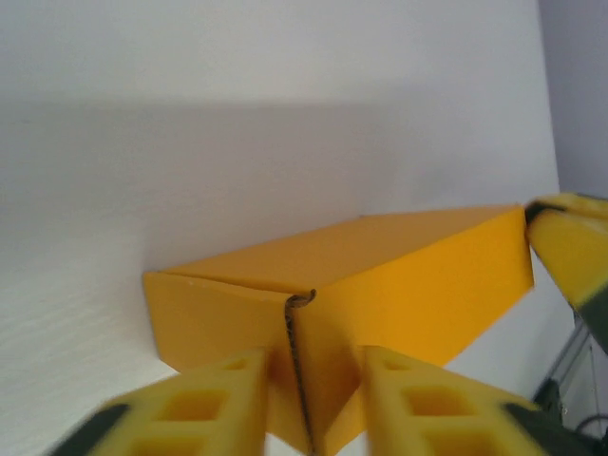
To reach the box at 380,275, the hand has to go right.
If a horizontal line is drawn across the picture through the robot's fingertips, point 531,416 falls below it.
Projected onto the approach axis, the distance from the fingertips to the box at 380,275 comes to 2.1 cm.
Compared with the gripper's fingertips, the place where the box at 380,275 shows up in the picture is higher.
